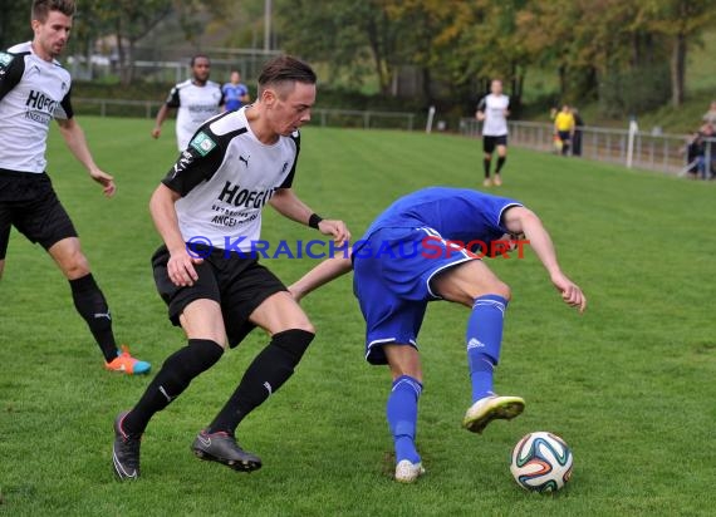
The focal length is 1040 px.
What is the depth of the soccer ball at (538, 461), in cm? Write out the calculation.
Edges: (510, 461), (573, 461)
Physical size ≈ 26.6 cm
Apparent size = 573 - 510 = 63 px
Depth = focal length · physical size / apparent size = 1040 · 26.6 / 63 = 439.1 cm
